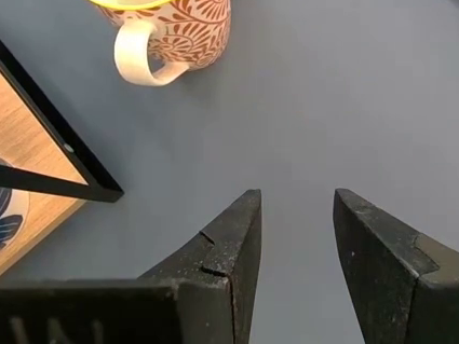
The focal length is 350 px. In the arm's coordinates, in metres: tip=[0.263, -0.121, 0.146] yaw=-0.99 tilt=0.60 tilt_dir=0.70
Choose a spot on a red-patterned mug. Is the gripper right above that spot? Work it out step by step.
Red-patterned mug: at (161, 4)
Going straight down, the gripper lands at: (304, 225)
Gap right in the image ≈ -0.070 m
Gap up in the image ≈ 0.105 m
Image right, in the arm's axes = (cos(yaw), sin(yaw)) = (cos(-0.99), sin(-0.99)) = (0.549, -0.836)
Image up, in the arm's axes = (-sin(yaw), cos(yaw)) = (0.836, 0.549)
Move = gap right × image right + gap up × image up = -0.070 × (0.549, -0.836) + 0.105 × (0.836, 0.549) = (0.049, 0.116) m
Target = tip + move = (0.263, -0.121) + (0.049, 0.116) = (0.312, -0.005) m
Length of the move = √(0.049² + 0.116²) = 0.126 m
Lined up (within 0.02 m)? 0.126 ≥ 0.02, so no
